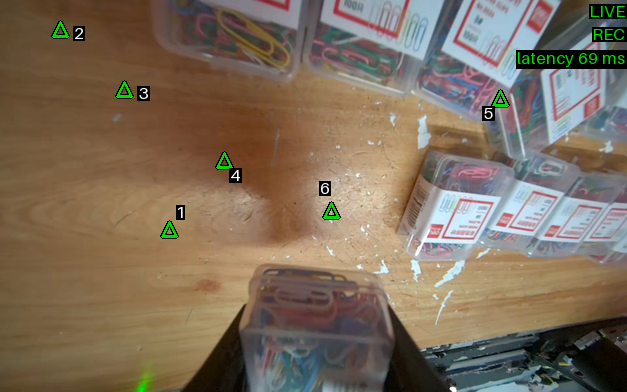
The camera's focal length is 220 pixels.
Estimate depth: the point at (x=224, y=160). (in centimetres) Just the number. 12.1
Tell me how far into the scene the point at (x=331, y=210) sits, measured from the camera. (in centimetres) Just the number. 15.0
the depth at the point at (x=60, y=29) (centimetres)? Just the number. 8.6
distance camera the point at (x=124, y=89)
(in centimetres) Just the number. 9.8
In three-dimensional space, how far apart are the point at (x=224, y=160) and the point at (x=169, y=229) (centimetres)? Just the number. 5.3
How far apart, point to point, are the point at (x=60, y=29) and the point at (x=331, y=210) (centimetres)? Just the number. 14.7
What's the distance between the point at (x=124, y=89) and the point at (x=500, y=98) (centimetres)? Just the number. 18.1
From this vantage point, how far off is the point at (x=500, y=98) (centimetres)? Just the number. 11.2
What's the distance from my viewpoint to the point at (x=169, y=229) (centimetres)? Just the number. 13.1
